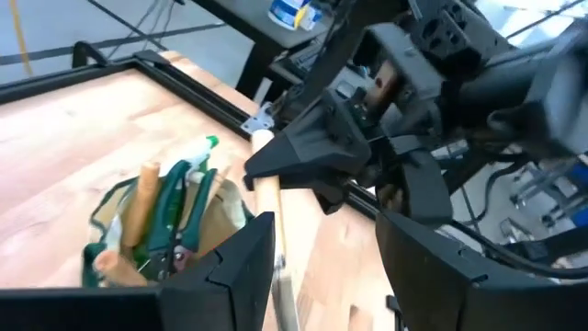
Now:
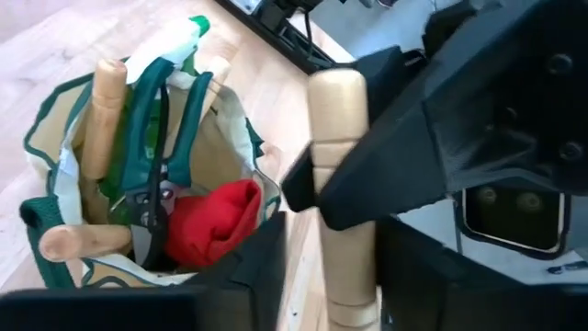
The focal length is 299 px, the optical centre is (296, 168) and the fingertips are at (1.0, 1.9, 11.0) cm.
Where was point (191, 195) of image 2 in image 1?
[198, 258]
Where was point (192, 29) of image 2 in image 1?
[206, 144]
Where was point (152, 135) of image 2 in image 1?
[172, 216]
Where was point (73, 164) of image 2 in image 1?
[119, 226]
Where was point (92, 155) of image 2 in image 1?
[131, 227]
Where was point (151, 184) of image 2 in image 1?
[168, 246]
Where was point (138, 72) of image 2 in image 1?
[167, 170]
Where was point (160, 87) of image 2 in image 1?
[181, 179]
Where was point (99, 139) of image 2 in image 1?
[138, 214]
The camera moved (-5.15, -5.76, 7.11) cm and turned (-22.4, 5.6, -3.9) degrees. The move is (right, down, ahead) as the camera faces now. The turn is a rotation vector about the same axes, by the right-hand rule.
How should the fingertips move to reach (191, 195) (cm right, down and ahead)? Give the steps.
Same point in image 1: (198, 258)
Lens distortion: small
Corrected for the turn = (198, 258) rotated by (22.4, -5.6, 3.9) degrees = (166, 132)
Parallax in y = 132 - 195 = -63 px
Pixels from centre = 132 - 168 = -36 px
Depth = (focal length × move down - pixels from centre × move ahead) / parallax = (299 × (-5.76) - (-36) × 7.11) / (-63) = (-1722.24 - (-255.96)) / (-63) = -1466.28 / (-63) = 23.3 cm
Right of the camera = (x - centre x) × depth / focal length = (191 - 296) × 23.3 / 299 = -8.2 cm
Down from the camera = (y - centre y) × depth / focal length = (195 - 168) × 23.3 / 299 = 2.1 cm
From the fingertips = (right, down, depth) - fingertips = (-8.2, 2.1, 23.3) - (1.0, 1.9, 11.0) = (-9.2, 0.2, 12.3) cm
Between the fingers? no
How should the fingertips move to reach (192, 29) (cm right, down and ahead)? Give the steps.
Same point in image 1: (206, 144)
Lens distortion: small
Corrected for the turn = (206, 144) rotated by (22.4, -5.6, 3.9) degrees = (166, 3)
Parallax in x = 166 - 192 = -26 px
Pixels from centre = 166 - 296 = -130 px
Depth = (focal length × move right - pixels from centre × move ahead) / parallax = (299 × (-5.15) - (-130) × 7.11) / (-26) = (-1539.85 - (-924.3)) / (-26) = -615.55 / (-26) = 23.7 cm
Right of the camera = (x - centre x) × depth / focal length = (192 - 296) × 23.7 / 299 = -8.2 cm
Down from the camera = (y - centre y) × depth / focal length = (29 - 168) × 23.7 / 299 = -11.0 cm
From the fingertips = (right, down, depth) - fingertips = (-8.2, -11.0, 23.7) - (1.0, 1.9, 11.0) = (-9.2, -12.9, 12.7) cm
Between the fingers? no
